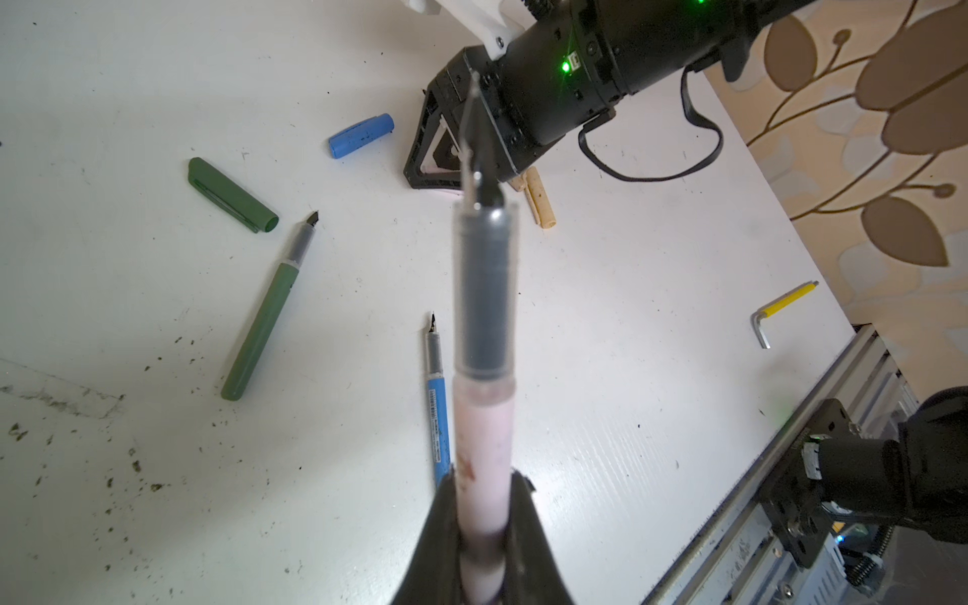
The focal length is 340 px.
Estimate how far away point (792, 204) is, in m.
0.56
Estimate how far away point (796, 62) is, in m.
0.51
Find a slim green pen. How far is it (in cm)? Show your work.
Location: (257, 337)
Edge pixels: (228, 400), (315, 212)
Size in pixels = √((315 − 228)² + (400 − 212)²) = 207 px
Physical size ≈ 12.1 cm
Distance from the camera = focal length × physical size ÷ size in pixels = 340 × 12.1 ÷ 207 = 19.9 cm
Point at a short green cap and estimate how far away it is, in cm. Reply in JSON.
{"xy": [206, 179], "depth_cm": 21.1}
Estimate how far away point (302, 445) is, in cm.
19.8
